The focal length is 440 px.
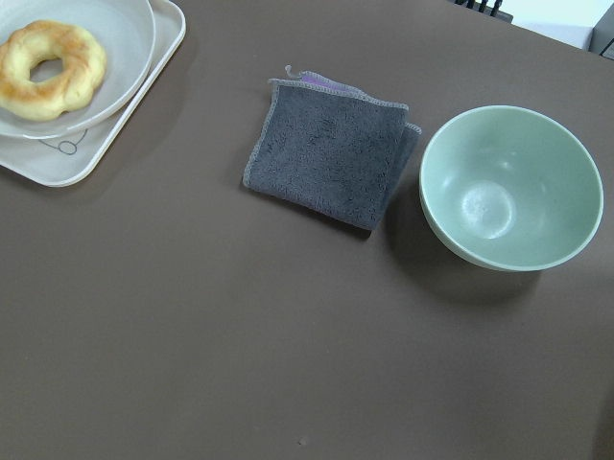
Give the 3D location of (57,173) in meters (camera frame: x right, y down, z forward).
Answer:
(-0.224, -0.049, 0.395)

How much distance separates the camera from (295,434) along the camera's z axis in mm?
326

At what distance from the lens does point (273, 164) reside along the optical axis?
385mm

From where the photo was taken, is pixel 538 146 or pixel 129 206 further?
pixel 129 206

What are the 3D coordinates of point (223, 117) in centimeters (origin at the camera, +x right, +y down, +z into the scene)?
(-8.0, -10.4, 41.5)

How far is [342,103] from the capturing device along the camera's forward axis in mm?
406

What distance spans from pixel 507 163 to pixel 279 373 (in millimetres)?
255

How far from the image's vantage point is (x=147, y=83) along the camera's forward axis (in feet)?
1.356

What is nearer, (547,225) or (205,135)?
(547,225)

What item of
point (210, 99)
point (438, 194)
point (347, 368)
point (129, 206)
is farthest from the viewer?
point (210, 99)

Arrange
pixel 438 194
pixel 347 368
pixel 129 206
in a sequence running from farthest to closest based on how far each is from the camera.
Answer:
pixel 129 206
pixel 438 194
pixel 347 368

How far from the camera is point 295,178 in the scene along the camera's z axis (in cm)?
38.1

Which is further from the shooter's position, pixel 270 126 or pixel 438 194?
pixel 270 126

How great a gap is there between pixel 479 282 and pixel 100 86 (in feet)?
1.264

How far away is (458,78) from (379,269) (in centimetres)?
20.7

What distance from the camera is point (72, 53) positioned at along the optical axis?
401 mm

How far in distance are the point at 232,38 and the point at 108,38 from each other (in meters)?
0.122

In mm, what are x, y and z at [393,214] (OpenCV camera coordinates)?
(74, -12, 382)

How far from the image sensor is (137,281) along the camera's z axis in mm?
366

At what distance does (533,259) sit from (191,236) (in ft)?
0.896

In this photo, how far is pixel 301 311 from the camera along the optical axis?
35.6 cm

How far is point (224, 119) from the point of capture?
1.360ft

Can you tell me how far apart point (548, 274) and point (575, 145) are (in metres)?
0.105
